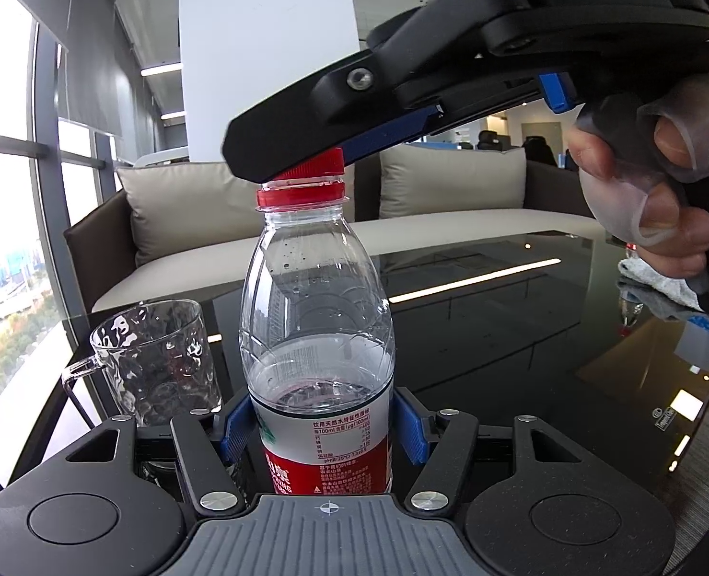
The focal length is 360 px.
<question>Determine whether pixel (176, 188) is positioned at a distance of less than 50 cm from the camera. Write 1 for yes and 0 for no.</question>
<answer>0</answer>
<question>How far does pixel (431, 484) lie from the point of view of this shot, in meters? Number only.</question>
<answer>0.066</answer>
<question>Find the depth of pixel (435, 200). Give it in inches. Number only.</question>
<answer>62.4</answer>
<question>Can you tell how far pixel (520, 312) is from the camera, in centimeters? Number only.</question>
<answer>46.5</answer>
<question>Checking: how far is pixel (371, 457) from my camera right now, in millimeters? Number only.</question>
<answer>120</answer>
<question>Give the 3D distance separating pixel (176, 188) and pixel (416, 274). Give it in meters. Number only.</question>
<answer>0.984</answer>
